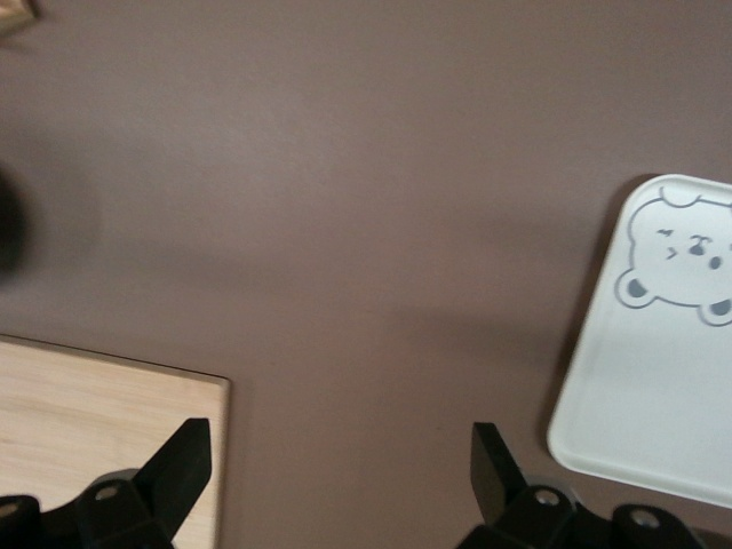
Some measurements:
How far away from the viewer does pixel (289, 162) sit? About 37.7 centimeters.
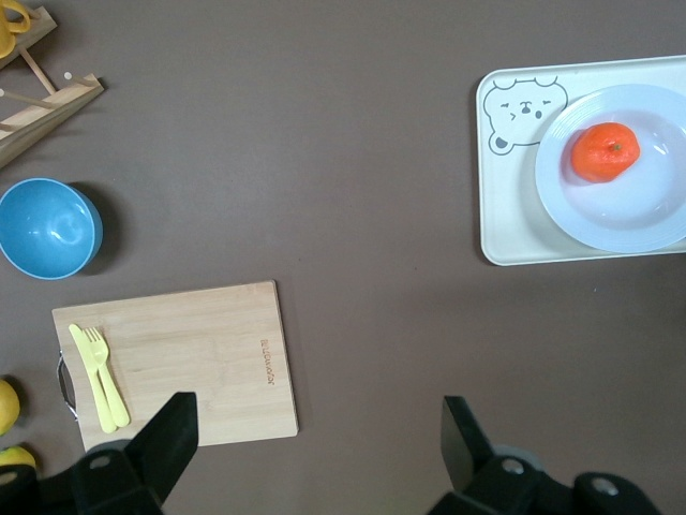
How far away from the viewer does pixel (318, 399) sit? About 62.8 centimeters.
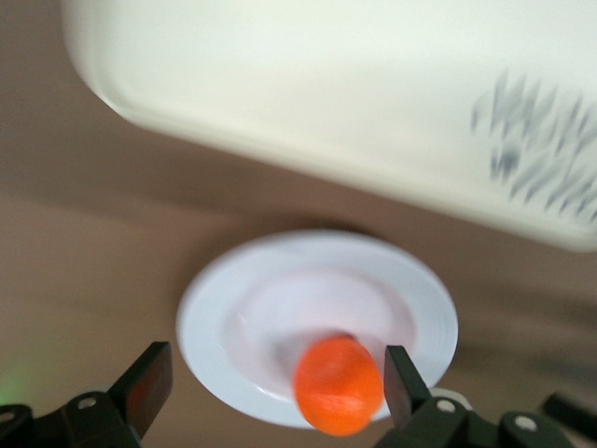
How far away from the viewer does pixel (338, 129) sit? About 22.8 centimeters.
